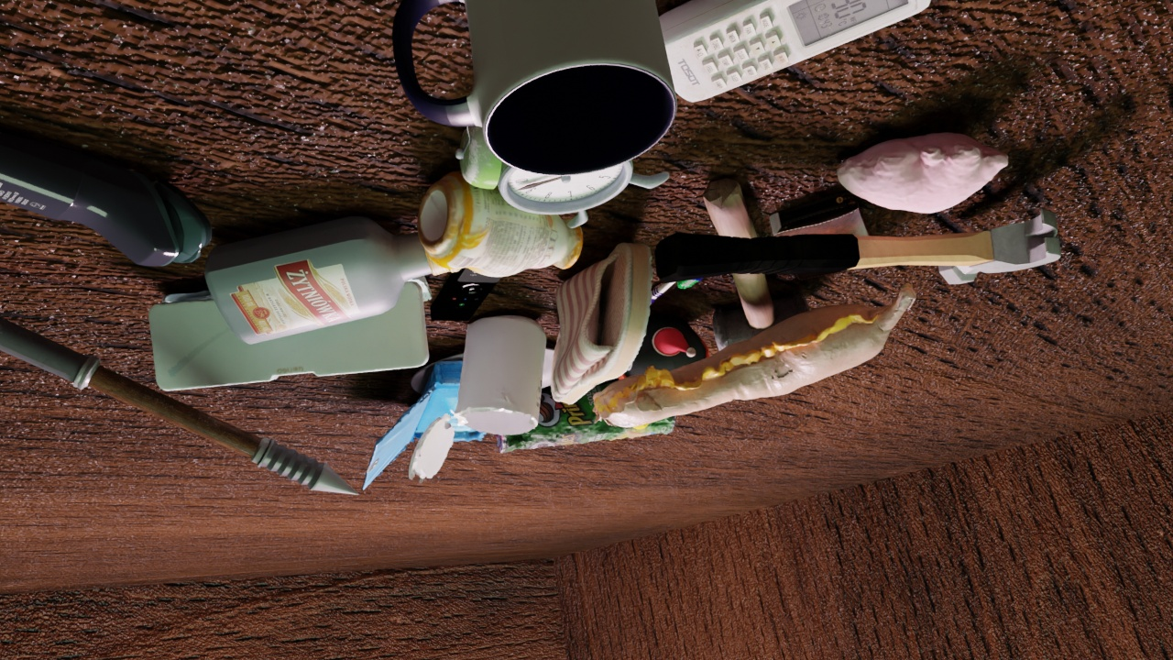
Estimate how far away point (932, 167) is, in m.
0.556
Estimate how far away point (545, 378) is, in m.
0.914
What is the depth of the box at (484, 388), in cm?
77.6
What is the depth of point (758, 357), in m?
0.708
